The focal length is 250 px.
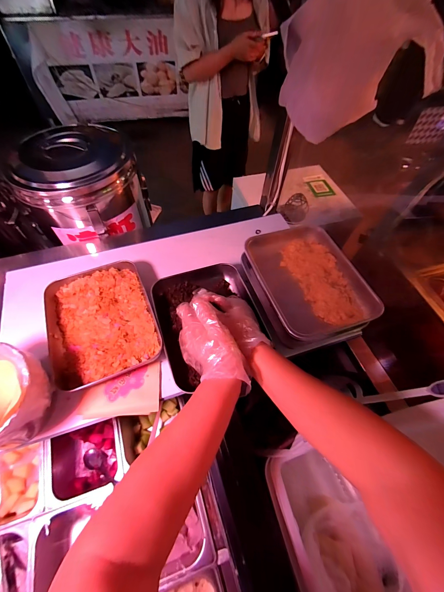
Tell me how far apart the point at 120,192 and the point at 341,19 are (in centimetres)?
56.6

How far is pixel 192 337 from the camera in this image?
394mm

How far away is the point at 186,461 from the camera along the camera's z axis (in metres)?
0.278

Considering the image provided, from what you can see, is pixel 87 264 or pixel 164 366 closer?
pixel 164 366

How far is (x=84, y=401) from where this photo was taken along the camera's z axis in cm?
44.2

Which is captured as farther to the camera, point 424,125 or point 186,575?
point 424,125

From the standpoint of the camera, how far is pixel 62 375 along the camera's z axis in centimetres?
44.7

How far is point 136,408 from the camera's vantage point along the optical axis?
43.9 centimetres

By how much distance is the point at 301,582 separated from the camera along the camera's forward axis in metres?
0.355

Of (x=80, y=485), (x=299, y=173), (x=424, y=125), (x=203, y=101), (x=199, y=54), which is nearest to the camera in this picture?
(x=80, y=485)

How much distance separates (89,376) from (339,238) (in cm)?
134.5

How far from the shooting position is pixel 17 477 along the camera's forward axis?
1.853ft

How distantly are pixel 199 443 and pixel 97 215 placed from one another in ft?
1.912

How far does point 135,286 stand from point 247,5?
128.5cm

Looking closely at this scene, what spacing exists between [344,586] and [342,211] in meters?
1.361

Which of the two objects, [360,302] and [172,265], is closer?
[360,302]

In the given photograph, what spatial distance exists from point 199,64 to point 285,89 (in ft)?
3.248

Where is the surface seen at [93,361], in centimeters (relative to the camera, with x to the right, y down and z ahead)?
(-24.3, 12.6, 45.9)

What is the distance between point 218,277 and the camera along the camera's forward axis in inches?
23.37

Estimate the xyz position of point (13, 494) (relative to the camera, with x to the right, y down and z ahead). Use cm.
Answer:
(-48.1, 46.0, 53.8)

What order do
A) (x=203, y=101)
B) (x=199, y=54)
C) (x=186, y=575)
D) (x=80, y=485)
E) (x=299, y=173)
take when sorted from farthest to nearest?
(x=299, y=173), (x=203, y=101), (x=199, y=54), (x=80, y=485), (x=186, y=575)

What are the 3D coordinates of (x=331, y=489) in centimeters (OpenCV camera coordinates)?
(24.2, 43.3, 54.7)

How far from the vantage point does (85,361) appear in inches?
18.32
